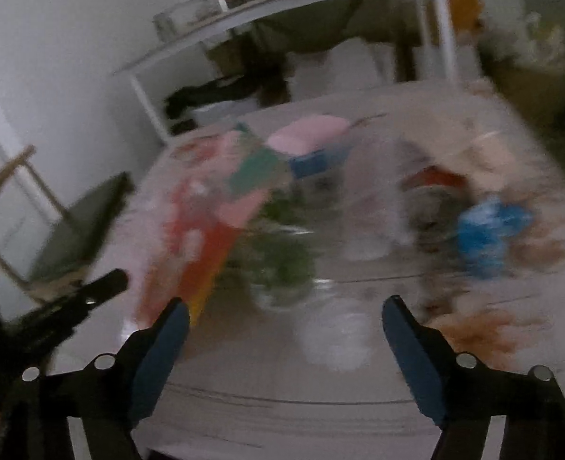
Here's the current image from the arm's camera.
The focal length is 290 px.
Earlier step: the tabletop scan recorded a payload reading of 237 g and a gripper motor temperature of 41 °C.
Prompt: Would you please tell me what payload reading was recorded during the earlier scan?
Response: 237 g.

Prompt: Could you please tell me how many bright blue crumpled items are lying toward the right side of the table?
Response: Just one.

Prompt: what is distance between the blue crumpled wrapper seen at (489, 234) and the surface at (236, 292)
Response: 8.5 inches

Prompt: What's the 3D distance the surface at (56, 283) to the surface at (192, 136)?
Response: 20.2 inches

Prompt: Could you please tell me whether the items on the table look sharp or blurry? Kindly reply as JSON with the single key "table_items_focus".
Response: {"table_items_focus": "blurry"}

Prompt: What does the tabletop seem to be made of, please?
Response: The tabletop seems to be made of wood or a wood-look laminate.

